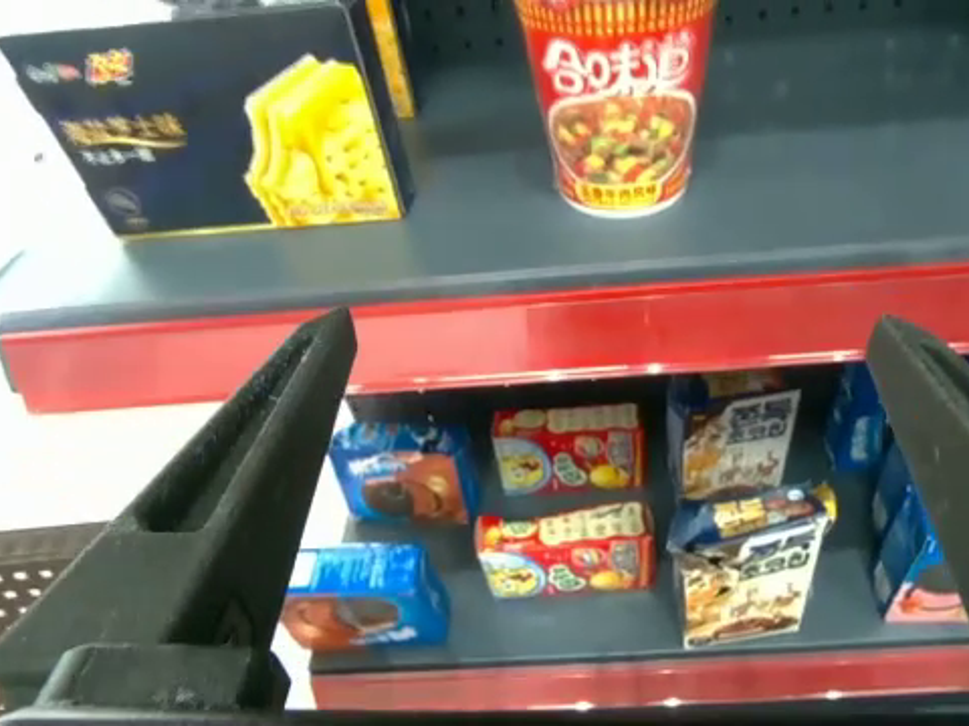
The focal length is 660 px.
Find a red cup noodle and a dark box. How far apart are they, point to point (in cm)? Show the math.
Red cup noodle: at (616, 99), depth ≈ 27.6 cm
Dark box: at (217, 117), depth ≈ 30.0 cm
Gap in the image plane ≈ 18.1 cm
Depth gap = 30.0 - 27.6 = 2.4 cm
Distance = √(gap in the image plane² + depth gap²) = √(18.1² + 2.4²) = 18.3 cm
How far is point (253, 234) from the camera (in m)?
0.34
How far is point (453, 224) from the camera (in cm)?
32.6
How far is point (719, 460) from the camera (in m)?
0.60
